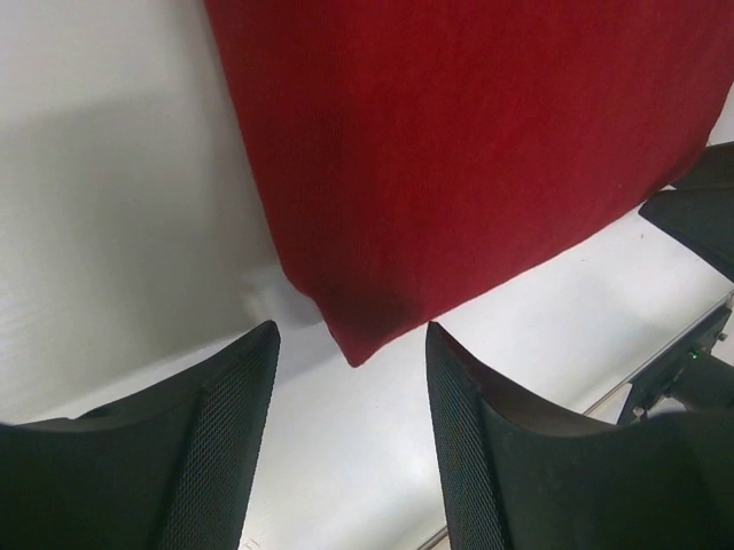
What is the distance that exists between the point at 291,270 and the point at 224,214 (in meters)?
0.03

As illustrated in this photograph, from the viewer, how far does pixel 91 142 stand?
101 millimetres

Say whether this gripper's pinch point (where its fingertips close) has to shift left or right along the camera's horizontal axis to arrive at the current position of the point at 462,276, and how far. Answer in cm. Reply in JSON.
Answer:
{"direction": "right", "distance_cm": 4.2}

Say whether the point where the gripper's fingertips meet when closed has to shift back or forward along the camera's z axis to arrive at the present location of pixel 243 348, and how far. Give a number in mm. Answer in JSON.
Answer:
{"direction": "back", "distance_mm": 33}

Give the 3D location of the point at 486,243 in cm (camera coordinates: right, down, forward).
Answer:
(4.5, -1.3, 16.8)

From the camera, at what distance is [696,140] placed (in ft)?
0.71

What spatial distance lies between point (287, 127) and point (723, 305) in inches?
23.90

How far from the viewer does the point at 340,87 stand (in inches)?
4.29

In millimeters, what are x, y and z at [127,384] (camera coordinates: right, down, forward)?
(-72, 32, 135)

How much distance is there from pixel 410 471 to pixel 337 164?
0.694ft

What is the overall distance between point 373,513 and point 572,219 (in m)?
0.20

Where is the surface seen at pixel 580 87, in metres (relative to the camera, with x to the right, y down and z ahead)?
(0.075, -0.067, 0.156)

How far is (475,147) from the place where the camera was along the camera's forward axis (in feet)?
0.47

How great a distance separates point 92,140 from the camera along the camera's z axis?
101 mm

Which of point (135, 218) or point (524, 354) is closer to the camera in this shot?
point (135, 218)

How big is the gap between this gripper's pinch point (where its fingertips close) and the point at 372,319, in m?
0.009

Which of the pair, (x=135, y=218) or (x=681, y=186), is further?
(x=681, y=186)

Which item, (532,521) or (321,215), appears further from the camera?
(321,215)

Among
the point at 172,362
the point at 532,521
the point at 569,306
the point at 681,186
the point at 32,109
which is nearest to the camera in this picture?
the point at 532,521

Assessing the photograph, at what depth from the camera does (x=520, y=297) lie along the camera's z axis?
9.64 inches

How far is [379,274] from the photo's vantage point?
14.6 cm

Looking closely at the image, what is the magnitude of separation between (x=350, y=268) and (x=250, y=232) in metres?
0.03

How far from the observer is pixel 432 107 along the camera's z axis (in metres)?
0.13

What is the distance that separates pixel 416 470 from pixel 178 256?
209mm

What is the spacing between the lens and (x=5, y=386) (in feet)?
0.38

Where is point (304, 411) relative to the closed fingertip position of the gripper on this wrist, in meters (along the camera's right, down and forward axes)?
(-0.020, 0.039, 0.038)

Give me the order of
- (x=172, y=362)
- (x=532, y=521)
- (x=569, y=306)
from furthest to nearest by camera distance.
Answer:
(x=569, y=306), (x=172, y=362), (x=532, y=521)
